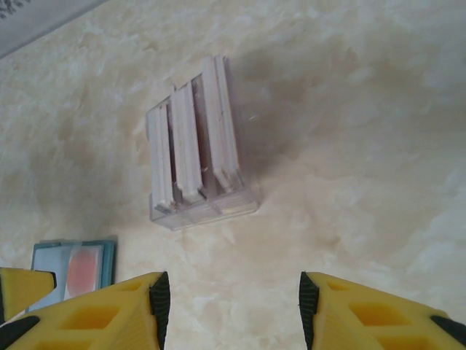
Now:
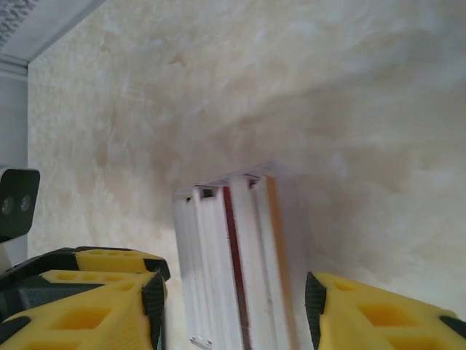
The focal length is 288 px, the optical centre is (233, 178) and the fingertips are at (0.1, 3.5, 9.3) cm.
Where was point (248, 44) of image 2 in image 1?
[207, 32]
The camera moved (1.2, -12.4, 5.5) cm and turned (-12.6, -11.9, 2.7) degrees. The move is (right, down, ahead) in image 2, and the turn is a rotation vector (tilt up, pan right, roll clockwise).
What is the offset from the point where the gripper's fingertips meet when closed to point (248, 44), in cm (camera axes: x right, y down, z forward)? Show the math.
Same point in image 1: (207, 32)
Lens distortion: small
Without the rotation = (207, 32) rotated by (12.6, 11.9, -2.7) degrees = (258, -59)
Parallax in y = -59 - 44 = -103 px
Pixels from centre = -59 - 178 = -237 px
Depth = (focal length * move down - pixels from centre * move ahead) / parallax = (288 * (-12.4) - (-237) * 5.5) / (-103) = (-3571.2 - (-1303.5)) / (-103) = -2267.7 / (-103) = 22.0 cm
Right of the camera = (x - centre x) * depth / focal length = (248 - 233) * 22.0 / 288 = 1.1 cm
Down from the camera = (y - centre y) * depth / focal length = (44 - 178) * 22.0 / 288 = -10.2 cm
Offset = (right, down, depth) - fingertips = (1.1, -10.2, 22.0) - (0.1, 3.5, 9.3) = (1.0, -13.7, 12.7) cm
Would the fingertips close on that exact spot? no
